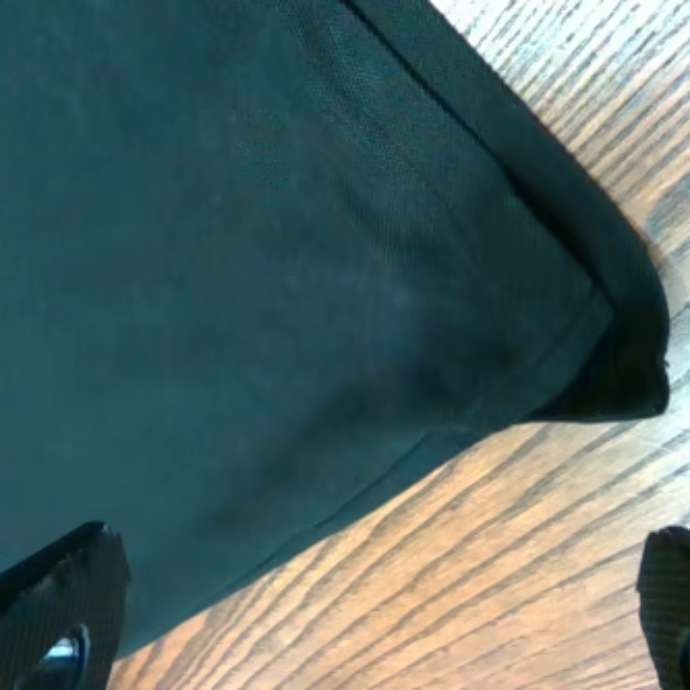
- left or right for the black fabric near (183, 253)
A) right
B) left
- B
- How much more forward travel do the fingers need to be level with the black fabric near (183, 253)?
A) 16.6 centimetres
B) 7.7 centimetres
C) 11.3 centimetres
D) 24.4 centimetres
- C
